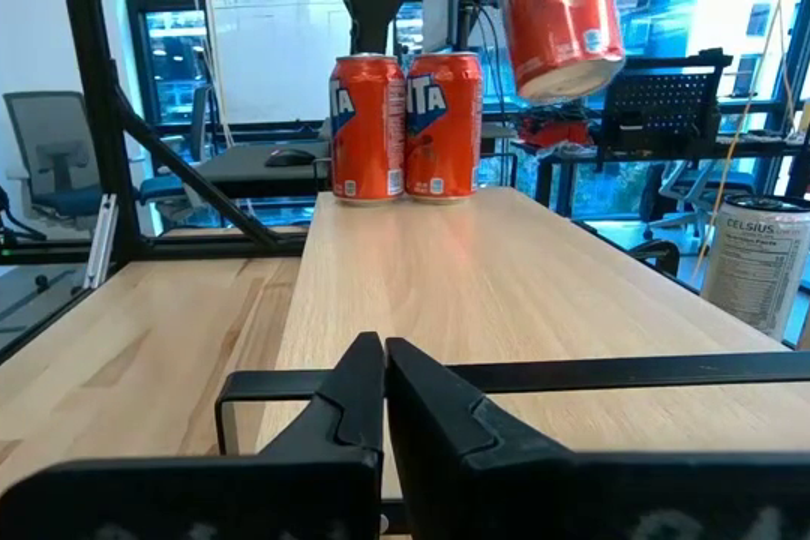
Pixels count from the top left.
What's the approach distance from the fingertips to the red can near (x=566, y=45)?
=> Roughly 227 mm.
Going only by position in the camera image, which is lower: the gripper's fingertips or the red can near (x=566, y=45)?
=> The gripper's fingertips are lower in the camera image.
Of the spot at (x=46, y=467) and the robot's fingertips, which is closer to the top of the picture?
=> The robot's fingertips are nearer the top of the picture than the spot at (x=46, y=467).
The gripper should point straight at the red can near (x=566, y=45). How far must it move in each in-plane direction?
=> Shift it 123 mm right and 81 mm up.
